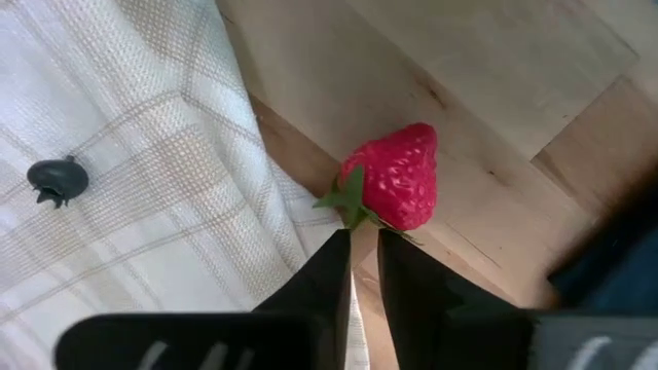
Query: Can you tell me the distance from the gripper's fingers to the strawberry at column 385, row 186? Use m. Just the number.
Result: 0.021
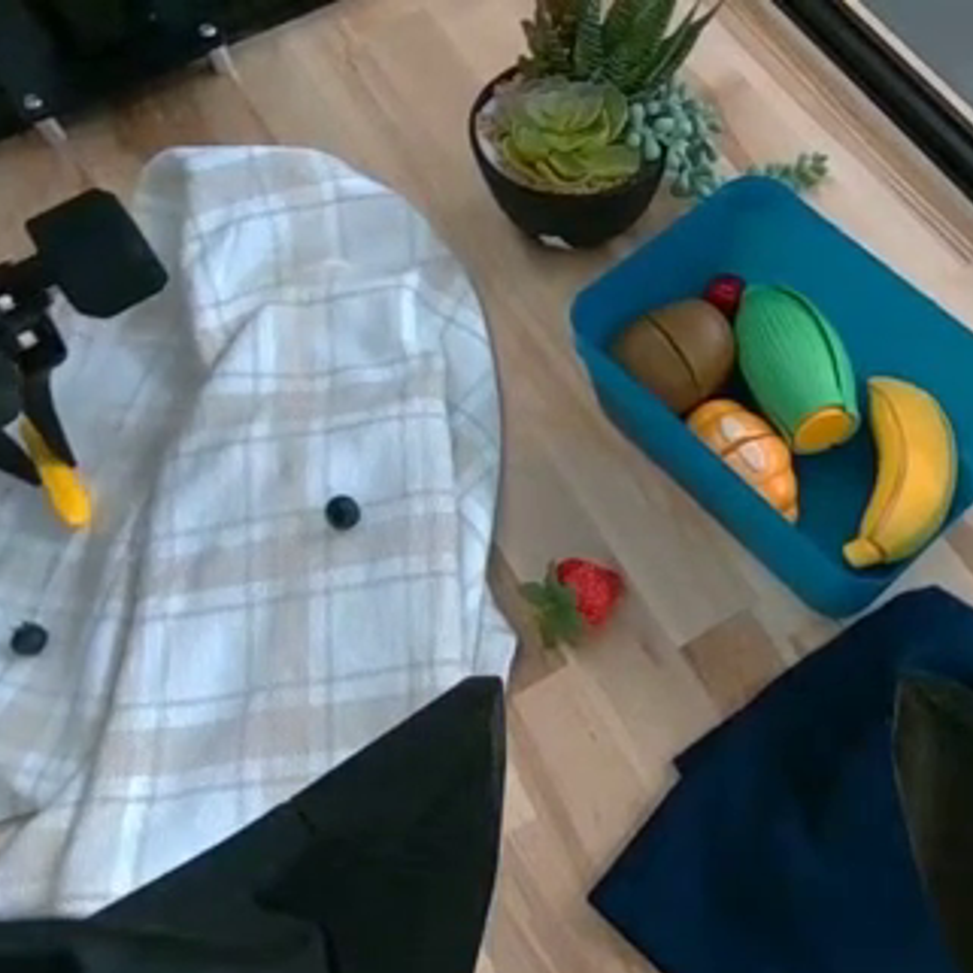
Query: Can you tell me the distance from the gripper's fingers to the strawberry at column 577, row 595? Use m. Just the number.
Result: 0.311
